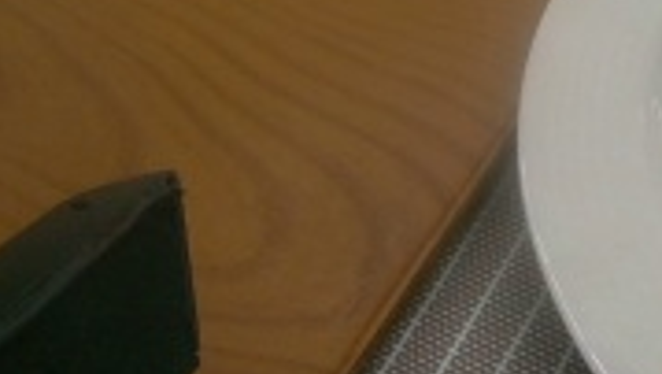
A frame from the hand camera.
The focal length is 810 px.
Between the tray seen at (98, 79) and point (305, 190), the one closer to the camera is point (305, 190).
In the real scene, point (660, 149) and the tray seen at (98, 79) are separated by 0.18 metres, point to point.
distance from point (72, 361) to point (305, 190) is roughly 0.16 metres
Point (9, 353) has a depth from the camera of 0.07 metres.
In this image, the depth of point (578, 272) is roughly 0.16 metres.
